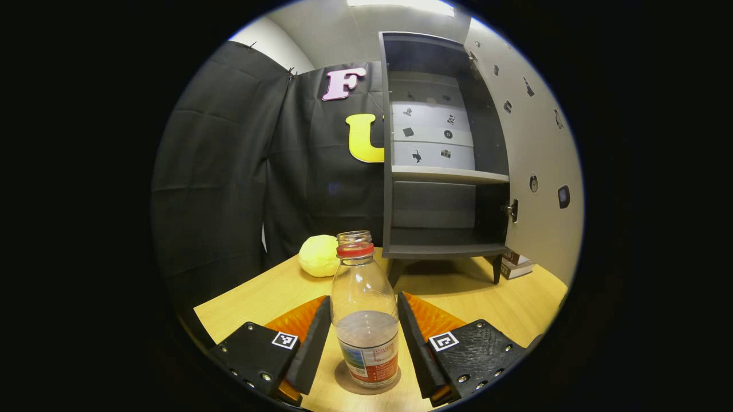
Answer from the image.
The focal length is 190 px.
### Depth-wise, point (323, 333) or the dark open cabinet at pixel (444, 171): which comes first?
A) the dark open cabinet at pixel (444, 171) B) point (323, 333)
B)

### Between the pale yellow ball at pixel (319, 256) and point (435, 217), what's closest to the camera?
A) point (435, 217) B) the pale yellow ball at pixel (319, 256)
B)

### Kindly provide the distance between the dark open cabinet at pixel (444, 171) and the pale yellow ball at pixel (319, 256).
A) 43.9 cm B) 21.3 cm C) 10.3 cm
A)

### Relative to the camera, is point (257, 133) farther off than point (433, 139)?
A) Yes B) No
A)

